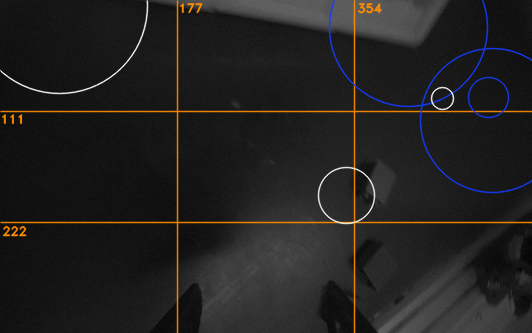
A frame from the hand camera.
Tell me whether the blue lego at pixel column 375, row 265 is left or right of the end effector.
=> right
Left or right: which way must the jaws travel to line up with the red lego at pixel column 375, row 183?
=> right
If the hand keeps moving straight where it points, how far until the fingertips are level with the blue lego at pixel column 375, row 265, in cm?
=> 7.4
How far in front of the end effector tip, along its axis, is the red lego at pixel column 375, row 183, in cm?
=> 11.7
